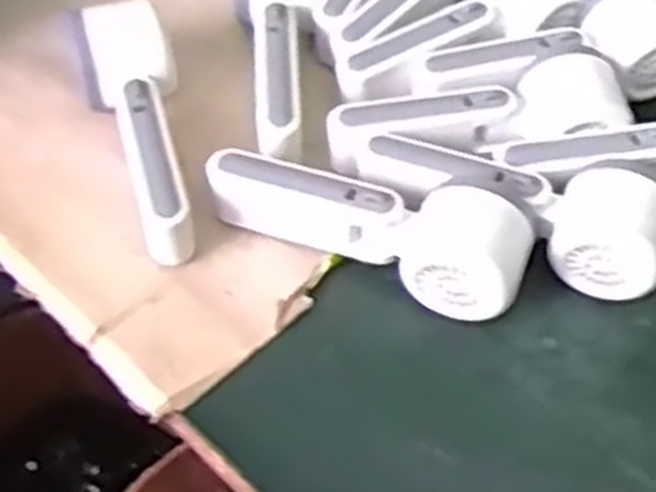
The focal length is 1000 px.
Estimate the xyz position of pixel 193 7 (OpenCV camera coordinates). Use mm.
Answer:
(-89, -158, 664)

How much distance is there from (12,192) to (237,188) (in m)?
0.130

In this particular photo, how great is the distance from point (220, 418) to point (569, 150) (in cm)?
23.4

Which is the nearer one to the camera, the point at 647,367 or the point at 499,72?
the point at 647,367

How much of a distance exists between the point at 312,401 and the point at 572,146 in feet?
0.654

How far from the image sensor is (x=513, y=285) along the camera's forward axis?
493 millimetres

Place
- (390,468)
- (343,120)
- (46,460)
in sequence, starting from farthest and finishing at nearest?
(46,460) > (343,120) > (390,468)

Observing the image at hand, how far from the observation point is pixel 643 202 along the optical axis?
1.644 feet

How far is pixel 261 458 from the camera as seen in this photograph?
479 millimetres

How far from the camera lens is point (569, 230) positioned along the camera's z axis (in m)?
0.513

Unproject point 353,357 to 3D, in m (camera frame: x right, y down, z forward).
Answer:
(0.013, 0.056, 0.507)

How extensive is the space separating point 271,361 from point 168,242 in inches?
3.15

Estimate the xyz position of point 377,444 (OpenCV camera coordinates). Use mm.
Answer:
(24, 95, 482)

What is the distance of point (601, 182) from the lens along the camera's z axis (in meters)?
0.513

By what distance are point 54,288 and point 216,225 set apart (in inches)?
3.56

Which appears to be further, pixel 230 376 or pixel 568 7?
pixel 568 7

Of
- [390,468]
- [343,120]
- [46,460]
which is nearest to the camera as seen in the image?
[390,468]

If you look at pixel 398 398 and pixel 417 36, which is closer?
pixel 398 398

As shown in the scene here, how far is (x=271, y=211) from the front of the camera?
532 millimetres

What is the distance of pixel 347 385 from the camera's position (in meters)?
0.498

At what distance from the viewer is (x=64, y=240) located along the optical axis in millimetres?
543

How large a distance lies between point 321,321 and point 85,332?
0.120 metres

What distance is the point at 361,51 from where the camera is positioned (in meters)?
0.583
